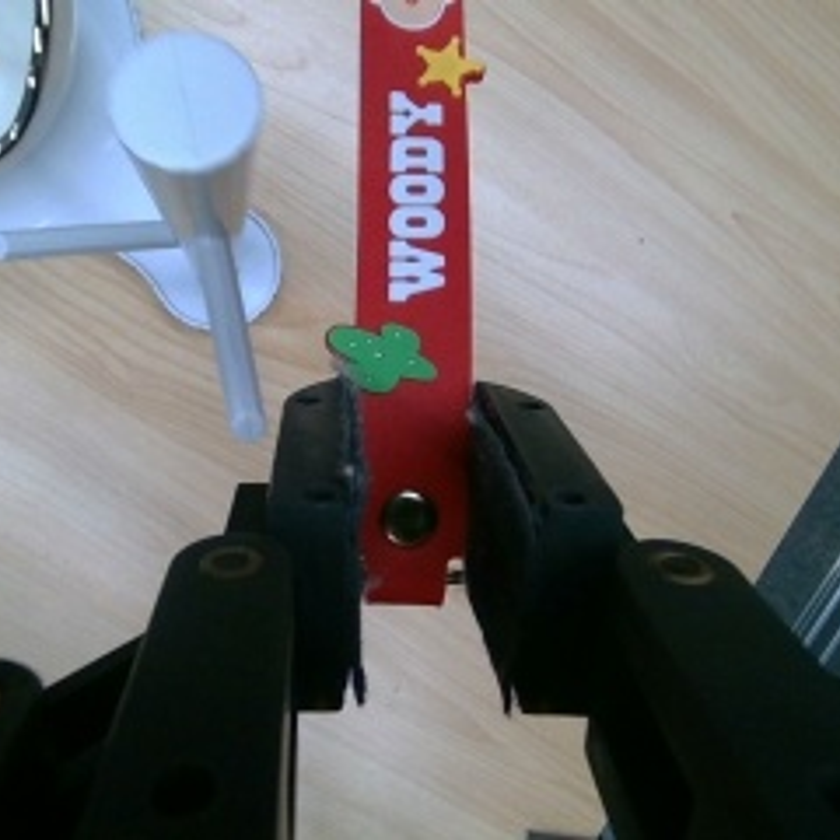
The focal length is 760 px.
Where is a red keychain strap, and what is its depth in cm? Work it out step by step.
Pixel: (404, 351)
Endpoints: (359, 300), (471, 303)
Size in pixels = √((471 - 359)² + (303 - 300)²) = 112 px
Physical size ≈ 1.5 cm
Distance = focal length × physical size / size in pixels = 760 × 1.5 / 112 = 10.2 cm
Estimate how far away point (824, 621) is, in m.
1.187
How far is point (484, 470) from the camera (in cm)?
9.1
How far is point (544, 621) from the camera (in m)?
0.077
